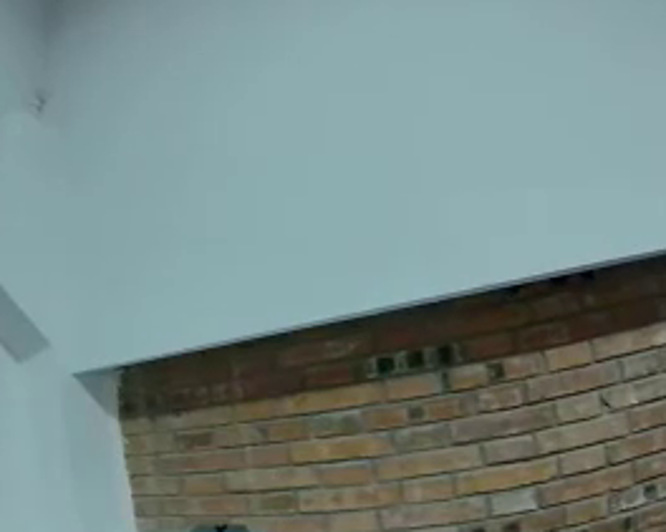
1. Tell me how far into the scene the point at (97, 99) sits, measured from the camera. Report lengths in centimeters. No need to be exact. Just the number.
98
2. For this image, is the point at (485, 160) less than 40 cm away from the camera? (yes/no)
no
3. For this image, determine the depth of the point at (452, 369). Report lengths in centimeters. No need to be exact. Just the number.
84
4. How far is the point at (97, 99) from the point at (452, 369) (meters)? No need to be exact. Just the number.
1.20
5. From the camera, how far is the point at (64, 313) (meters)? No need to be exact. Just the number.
0.80
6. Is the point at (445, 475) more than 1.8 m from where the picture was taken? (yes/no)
no
